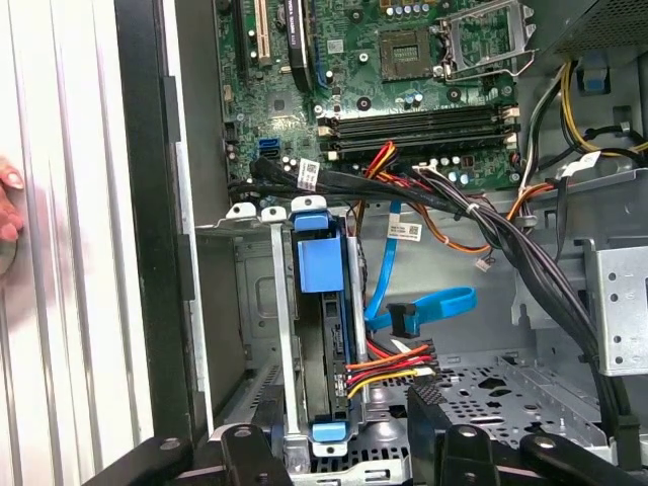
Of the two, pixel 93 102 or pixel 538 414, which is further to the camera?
pixel 93 102

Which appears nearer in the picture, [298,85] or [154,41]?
[154,41]

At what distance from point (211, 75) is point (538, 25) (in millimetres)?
251

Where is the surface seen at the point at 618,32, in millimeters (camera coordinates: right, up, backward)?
(203, 147, -273)

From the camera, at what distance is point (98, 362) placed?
37.0 cm

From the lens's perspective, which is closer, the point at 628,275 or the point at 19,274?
the point at 628,275

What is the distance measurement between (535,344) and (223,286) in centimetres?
26.8

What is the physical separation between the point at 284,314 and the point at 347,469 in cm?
8.1

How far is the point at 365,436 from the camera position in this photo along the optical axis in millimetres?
226

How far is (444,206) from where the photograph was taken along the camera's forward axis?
0.280 metres

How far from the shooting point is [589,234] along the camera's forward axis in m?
0.247

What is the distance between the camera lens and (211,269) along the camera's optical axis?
28.3 cm

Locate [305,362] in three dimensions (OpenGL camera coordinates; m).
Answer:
(-0.008, -0.059, -0.205)

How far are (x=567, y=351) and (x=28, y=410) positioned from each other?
47.0 centimetres

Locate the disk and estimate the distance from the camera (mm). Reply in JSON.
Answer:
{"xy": [327, 273], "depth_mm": 200}

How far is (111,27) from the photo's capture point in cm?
36.4

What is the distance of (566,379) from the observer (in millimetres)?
292

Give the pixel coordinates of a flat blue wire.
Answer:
[435,301]

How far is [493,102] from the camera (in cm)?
32.6
